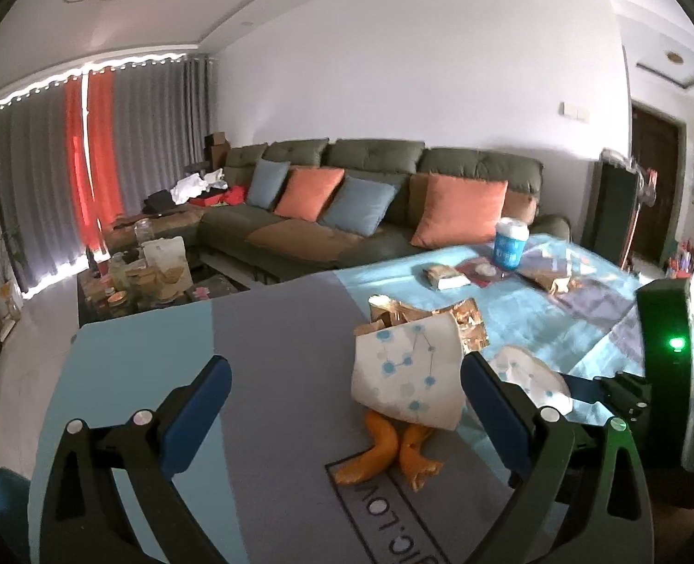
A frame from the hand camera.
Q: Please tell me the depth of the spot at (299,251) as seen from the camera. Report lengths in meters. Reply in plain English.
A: Seen from the camera, the spot at (299,251) lies at a depth of 1.399 meters.
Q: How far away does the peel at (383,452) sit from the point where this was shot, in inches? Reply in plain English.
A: The distance from the camera to the peel at (383,452) is 6.0 inches.
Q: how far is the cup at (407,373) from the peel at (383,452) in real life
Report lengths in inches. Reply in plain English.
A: The Euclidean distance from the peel at (383,452) to the cup at (407,373) measures 2.2 inches.
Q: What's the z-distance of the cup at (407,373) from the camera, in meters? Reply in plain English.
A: The z-distance from the camera to the cup at (407,373) is 0.178 meters.
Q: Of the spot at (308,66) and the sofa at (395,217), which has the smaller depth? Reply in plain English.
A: Between the spot at (308,66) and the sofa at (395,217), the one that comes first in depth is the sofa at (395,217).
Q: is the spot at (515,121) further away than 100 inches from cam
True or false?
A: False
